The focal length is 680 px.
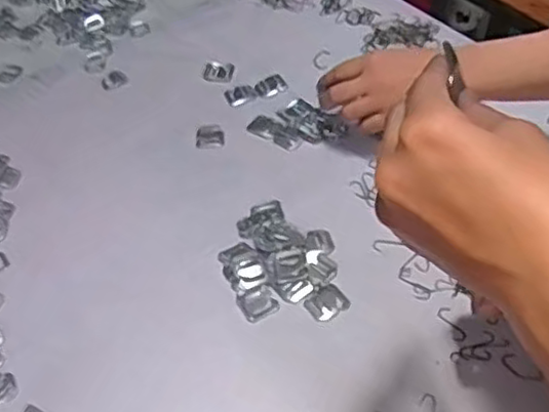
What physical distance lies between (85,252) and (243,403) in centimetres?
22.8

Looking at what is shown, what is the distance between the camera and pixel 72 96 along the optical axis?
823 mm

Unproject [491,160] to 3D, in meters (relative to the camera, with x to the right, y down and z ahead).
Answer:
(0.078, -0.016, 0.248)

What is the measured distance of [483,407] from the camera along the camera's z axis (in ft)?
1.702

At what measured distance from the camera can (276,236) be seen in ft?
2.115

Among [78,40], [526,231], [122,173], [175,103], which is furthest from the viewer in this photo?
[78,40]

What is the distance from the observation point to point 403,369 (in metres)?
0.545

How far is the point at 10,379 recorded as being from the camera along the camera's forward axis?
56.2 centimetres

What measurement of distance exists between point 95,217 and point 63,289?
9.1cm

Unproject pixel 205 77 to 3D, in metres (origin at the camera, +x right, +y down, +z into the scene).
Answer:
(-0.083, -0.154, 0.834)

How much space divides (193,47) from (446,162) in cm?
67.2

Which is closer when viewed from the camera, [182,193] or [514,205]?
[514,205]

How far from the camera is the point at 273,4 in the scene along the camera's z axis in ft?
3.083

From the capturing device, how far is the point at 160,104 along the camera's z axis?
807 millimetres

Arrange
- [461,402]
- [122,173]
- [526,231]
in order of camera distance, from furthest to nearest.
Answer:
[122,173], [461,402], [526,231]

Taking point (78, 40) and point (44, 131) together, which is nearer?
point (44, 131)

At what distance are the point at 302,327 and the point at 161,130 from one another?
307mm

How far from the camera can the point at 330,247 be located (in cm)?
63.9

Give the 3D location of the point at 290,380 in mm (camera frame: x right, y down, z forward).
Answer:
(13, 142, 544)

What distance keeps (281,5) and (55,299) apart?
1.709ft

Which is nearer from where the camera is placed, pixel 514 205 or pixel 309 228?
pixel 514 205

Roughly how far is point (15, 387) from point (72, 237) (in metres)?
0.165

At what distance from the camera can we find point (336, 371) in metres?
0.548
